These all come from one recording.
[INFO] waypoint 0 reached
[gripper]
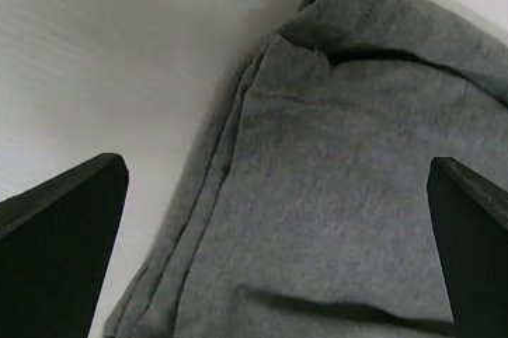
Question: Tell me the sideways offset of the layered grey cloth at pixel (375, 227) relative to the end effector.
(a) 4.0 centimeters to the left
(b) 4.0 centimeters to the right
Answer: b

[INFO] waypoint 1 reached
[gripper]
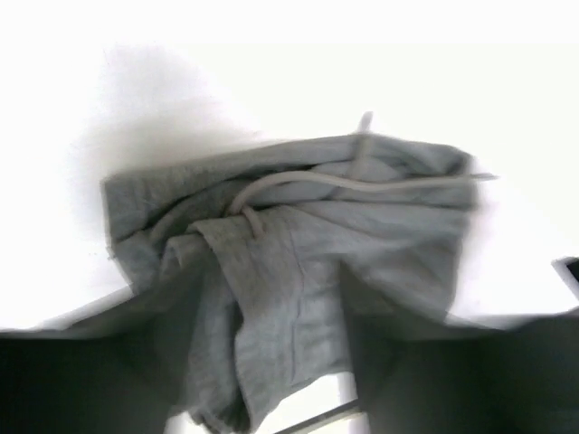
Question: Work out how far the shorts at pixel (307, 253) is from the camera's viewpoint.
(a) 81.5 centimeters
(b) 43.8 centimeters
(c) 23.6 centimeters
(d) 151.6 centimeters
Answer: c

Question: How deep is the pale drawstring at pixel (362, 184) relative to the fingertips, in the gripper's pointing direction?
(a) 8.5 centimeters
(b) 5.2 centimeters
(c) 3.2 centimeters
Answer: a

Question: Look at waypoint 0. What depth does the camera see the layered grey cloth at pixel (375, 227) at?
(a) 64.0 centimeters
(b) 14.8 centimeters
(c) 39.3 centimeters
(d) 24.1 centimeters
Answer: d

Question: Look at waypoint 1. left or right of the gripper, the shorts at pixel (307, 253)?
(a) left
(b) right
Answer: b

